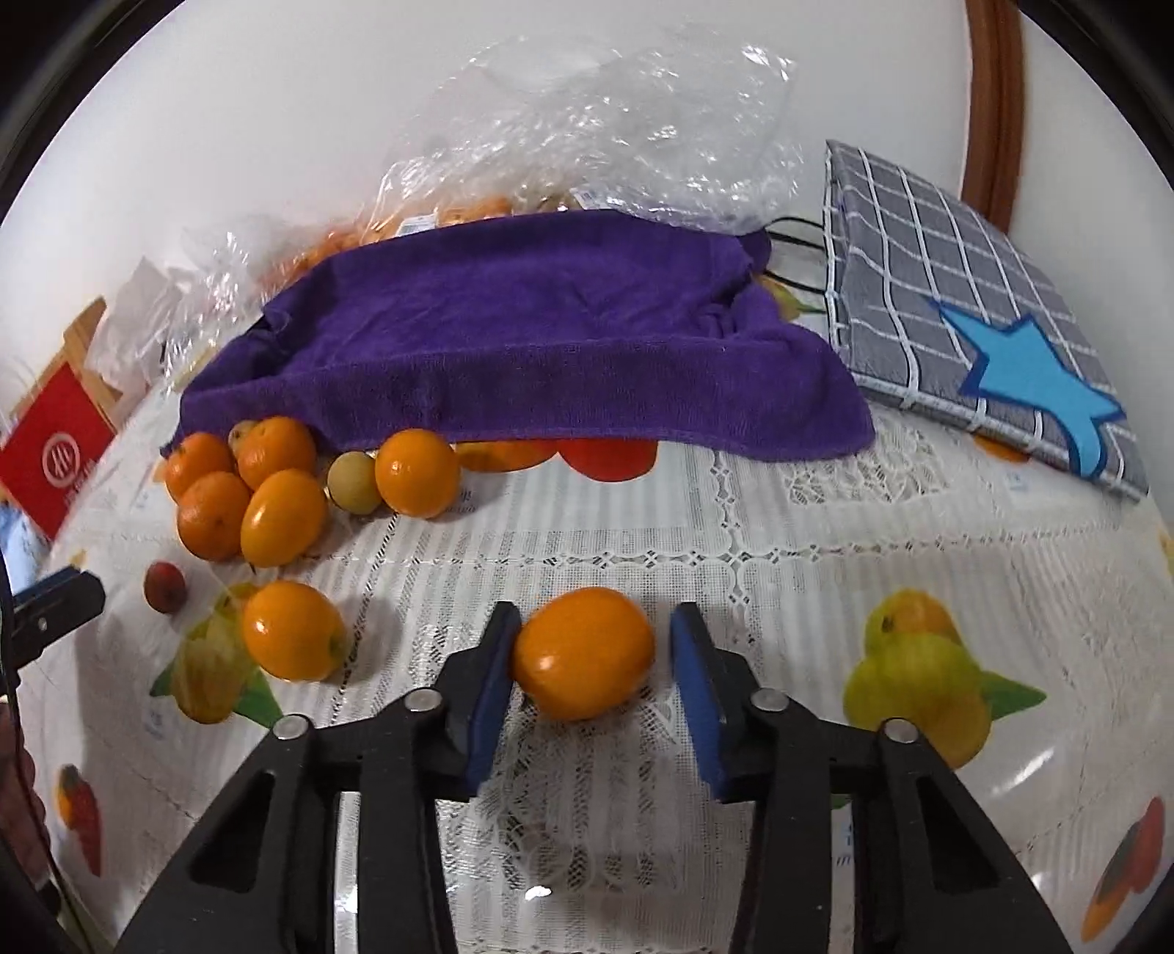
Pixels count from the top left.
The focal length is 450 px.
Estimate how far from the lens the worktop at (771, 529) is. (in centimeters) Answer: It's 14.4 centimeters away.
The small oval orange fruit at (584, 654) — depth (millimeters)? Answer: It's about 98 millimeters away.
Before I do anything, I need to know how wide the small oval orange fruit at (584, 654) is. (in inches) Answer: Maybe 1.4 inches.
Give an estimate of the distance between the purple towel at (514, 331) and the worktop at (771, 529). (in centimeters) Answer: Best guess: 16.9 centimeters.
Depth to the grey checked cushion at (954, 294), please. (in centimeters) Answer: It's about 21.1 centimeters away.
